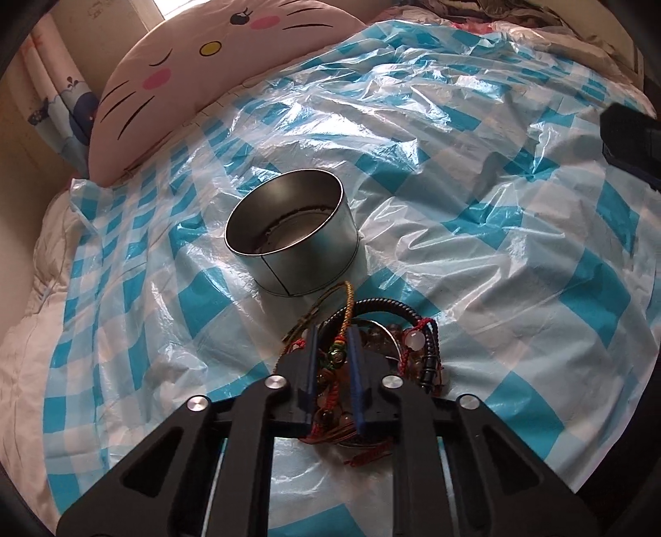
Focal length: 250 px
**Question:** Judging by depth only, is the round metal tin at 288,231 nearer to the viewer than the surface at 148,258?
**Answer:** yes

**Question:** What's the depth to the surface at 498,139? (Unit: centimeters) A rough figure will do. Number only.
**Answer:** 20

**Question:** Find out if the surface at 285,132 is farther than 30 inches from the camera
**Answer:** no

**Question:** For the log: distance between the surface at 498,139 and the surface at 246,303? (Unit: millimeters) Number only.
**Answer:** 303

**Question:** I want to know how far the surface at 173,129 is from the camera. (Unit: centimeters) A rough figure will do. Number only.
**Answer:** 63

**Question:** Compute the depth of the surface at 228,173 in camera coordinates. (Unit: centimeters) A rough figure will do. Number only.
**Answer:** 33

